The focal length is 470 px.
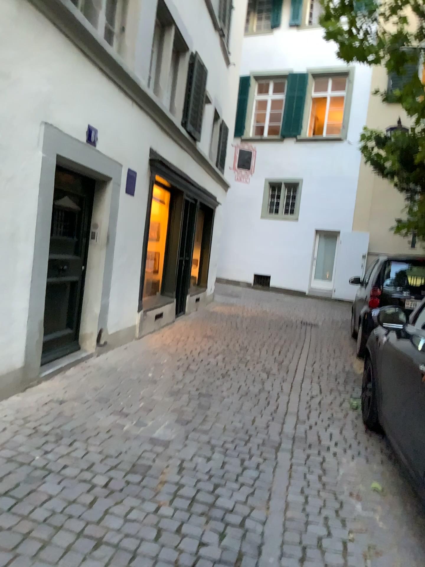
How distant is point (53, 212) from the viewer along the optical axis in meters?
4.17

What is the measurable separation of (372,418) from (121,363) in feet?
8.47

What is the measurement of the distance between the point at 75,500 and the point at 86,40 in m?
3.61

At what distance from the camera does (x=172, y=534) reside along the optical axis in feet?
6.94

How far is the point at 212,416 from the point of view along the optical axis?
3.69 m

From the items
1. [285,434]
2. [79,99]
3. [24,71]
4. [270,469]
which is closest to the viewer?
[270,469]

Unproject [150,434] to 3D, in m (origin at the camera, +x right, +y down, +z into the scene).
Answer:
(-0.41, 1.06, 3.19)

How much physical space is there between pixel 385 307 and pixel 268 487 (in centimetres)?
136

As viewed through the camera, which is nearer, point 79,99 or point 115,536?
point 115,536

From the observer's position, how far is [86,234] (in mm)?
4797

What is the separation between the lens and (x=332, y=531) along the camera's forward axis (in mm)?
2303

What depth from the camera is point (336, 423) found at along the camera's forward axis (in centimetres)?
382

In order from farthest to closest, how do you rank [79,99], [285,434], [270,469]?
1. [79,99]
2. [285,434]
3. [270,469]

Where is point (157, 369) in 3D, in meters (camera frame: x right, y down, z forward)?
(-0.55, 0.94, 4.79)

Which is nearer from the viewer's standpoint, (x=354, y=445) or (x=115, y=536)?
(x=115, y=536)

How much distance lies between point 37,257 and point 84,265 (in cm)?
130

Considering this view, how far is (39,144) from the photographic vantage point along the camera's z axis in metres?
3.48

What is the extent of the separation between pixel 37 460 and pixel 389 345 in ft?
7.34

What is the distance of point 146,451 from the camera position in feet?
9.55

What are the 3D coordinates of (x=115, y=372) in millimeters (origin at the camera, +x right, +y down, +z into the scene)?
(-929, 912, 4531)

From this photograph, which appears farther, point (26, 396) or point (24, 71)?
point (26, 396)

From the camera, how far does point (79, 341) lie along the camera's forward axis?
497 cm

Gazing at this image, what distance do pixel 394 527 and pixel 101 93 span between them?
4.16 metres
